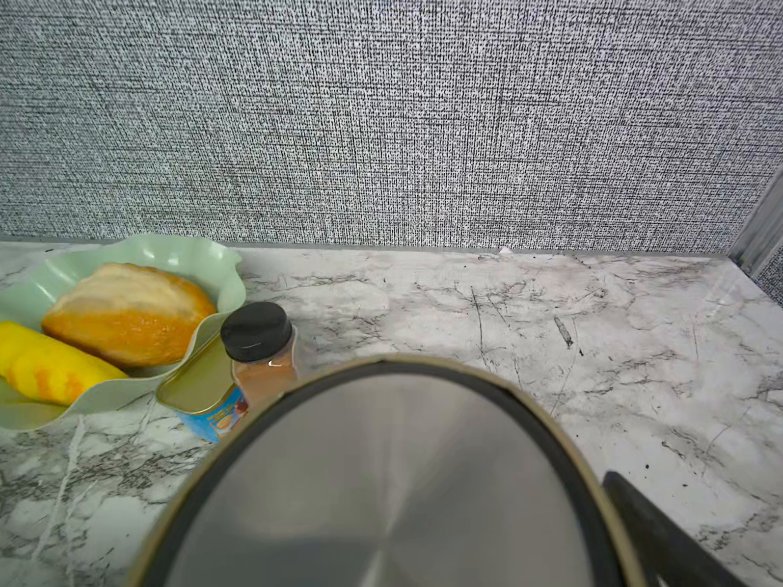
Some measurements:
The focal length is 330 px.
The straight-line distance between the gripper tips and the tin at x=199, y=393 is 23.2 cm.
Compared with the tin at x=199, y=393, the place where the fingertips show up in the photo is lower.
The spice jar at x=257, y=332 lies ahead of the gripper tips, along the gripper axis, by 12.4 cm.
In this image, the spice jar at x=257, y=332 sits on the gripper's left.
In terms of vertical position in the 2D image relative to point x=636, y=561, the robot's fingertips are further up.
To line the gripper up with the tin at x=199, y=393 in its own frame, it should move 17.6 cm left and 8.2 cm down.
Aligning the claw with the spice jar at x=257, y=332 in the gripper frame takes 11.7 cm left and 2.9 cm down.
